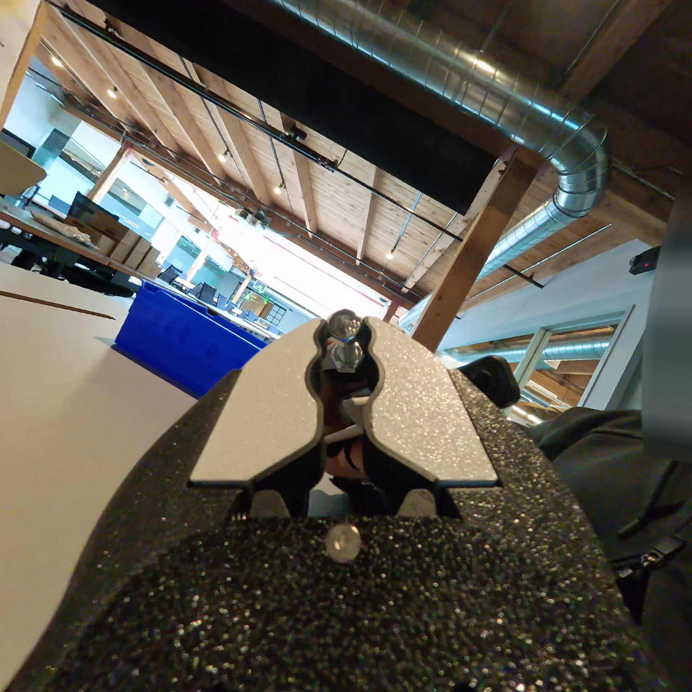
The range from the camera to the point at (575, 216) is 1951 millimetres.
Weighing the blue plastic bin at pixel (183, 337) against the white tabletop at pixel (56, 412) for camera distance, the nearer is the white tabletop.
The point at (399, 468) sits 68 millimetres from the camera.
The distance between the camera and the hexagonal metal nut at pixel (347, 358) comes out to 149 millimetres.
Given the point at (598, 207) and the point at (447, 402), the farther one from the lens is the point at (598, 207).
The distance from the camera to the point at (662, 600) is 205 millimetres.
